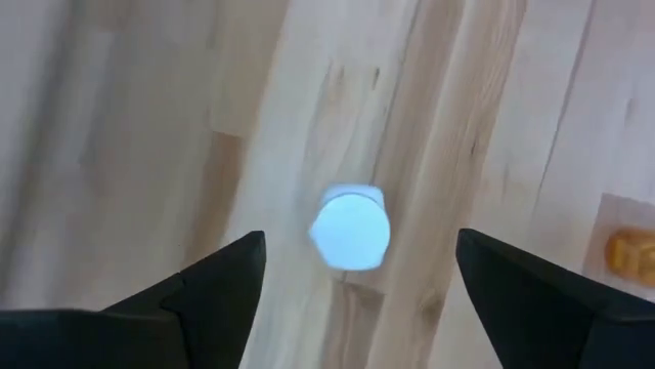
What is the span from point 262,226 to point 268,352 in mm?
97

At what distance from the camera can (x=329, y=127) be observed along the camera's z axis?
256 millimetres

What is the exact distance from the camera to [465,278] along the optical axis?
10.2cm

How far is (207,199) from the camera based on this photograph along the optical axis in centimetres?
26.1

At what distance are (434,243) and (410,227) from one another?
0.070 feet

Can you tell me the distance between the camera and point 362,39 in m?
0.256

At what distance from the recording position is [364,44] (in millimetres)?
255

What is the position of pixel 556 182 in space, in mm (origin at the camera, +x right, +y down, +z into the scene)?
(166, -4, 242)

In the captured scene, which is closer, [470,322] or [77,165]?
[470,322]

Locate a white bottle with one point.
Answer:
(349, 228)

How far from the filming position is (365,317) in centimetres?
25.0

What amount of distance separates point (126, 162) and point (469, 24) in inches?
11.46

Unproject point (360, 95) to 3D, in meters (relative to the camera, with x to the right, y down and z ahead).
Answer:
(0.023, -0.071, 0.254)

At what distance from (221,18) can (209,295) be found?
259mm

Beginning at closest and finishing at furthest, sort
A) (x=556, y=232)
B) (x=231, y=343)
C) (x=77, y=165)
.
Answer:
(x=231, y=343) → (x=556, y=232) → (x=77, y=165)

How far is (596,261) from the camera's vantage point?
0.239m

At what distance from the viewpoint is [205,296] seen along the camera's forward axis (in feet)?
0.220

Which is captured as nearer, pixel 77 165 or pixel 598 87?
pixel 598 87
